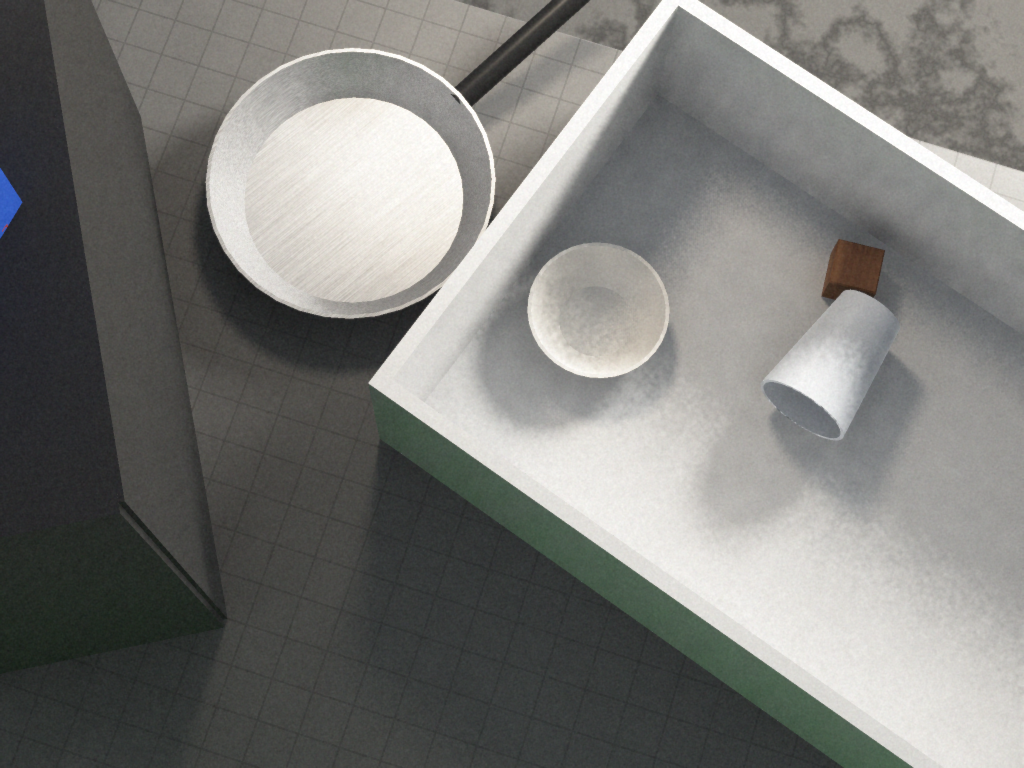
What is the distance between the block at <852, 269> and the bowl at <598, 310>, measured point to point? [meters] Return JSON.
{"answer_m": 0.21}

Please tell me the depth of the bowl at <598, 310> as seen from the camera. [meters] Return JSON.
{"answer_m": 1.56}

what's the real distance the pan at <359, 175> to the cup at <833, 365>
[meters] Return JSON.
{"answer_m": 0.43}

The cup at <833, 365> further away than the spot at <816, 68>? Return JSON.
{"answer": false}

what's the real distance the spot at <246, 199> to the spot at <816, 68>
[meters] Return JSON.
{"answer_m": 1.06}

is the block at <852, 269> closer than 3 m to the camera
Return JSON.
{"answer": true}

How far is the spot at <669, 262> to the spot at <931, 419>? [meters] Return JSON.
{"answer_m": 0.25}

